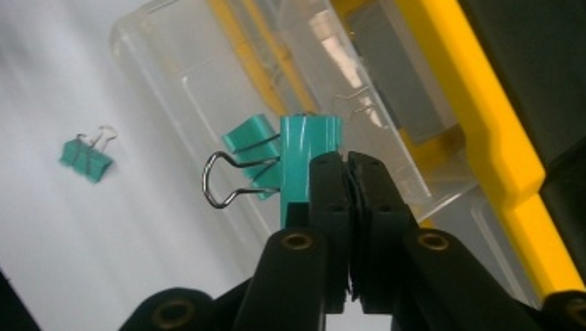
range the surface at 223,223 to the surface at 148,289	10.5 centimeters.
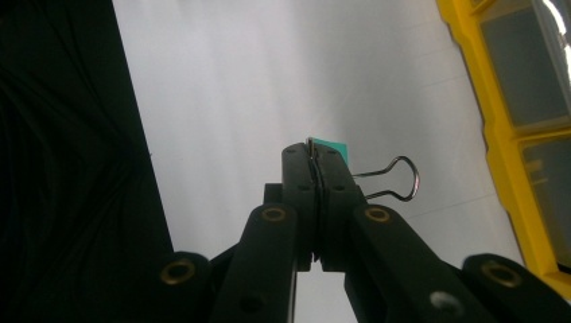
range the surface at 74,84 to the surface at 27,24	8.8 centimeters.
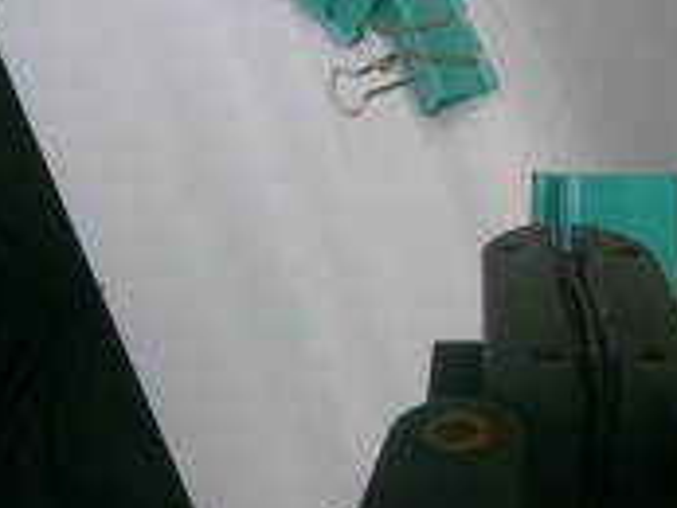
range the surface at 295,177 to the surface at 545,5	11.0 centimeters.
